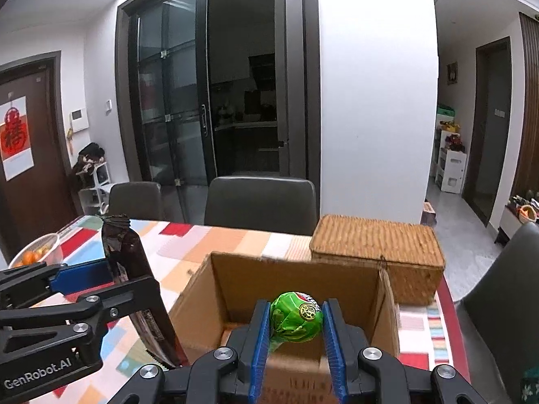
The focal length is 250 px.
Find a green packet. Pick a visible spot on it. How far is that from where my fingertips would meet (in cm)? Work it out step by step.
Where the fingertips would meet: at (299, 308), depth ≈ 12.9 cm
Green packet: at (296, 316), depth ≈ 11.0 cm
Ahead = object depth - fingertip depth = 11.0 - 12.9 = -1.9 cm
Right of the fingertips ≈ -0.1 cm
Down from the fingertips ≈ -0.2 cm
Straight-line distance = √(ahead² + right² + down²) = √((-1.9)² + (-0.1)² + (-0.2)²) = 1.9 cm
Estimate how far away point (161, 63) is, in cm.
125.6
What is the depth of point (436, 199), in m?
2.800
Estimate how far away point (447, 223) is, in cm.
225.4
